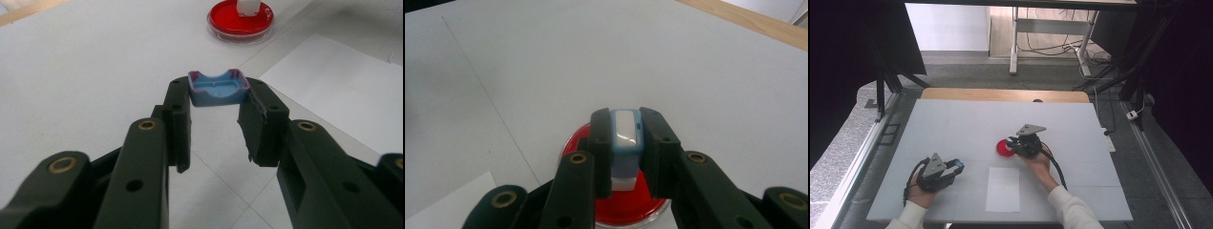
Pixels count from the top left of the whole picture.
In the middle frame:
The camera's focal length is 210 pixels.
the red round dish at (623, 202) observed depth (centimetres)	12.3
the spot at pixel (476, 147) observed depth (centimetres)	16.6
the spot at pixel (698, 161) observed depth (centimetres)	6.8
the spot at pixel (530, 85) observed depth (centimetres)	21.0
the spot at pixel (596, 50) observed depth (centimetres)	24.2
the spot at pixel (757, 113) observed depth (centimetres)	17.7
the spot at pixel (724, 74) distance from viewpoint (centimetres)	20.9
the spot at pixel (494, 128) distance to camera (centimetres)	17.8
